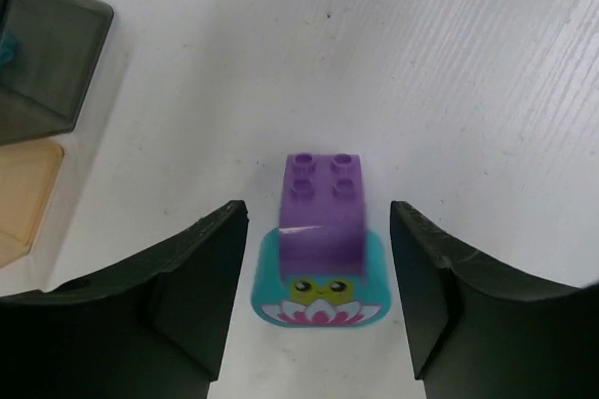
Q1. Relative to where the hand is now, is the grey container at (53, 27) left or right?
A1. left

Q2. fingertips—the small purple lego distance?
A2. 8 millimeters

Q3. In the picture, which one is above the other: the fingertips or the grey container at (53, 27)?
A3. the grey container at (53, 27)

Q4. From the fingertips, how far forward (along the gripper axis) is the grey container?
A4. 103 millimeters

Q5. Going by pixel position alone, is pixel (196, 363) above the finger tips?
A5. no

